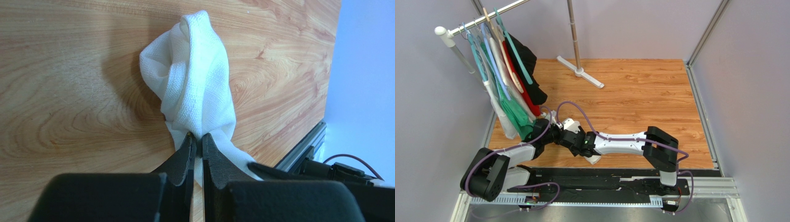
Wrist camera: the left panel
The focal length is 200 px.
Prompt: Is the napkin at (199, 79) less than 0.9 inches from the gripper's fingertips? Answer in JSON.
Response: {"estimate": false}

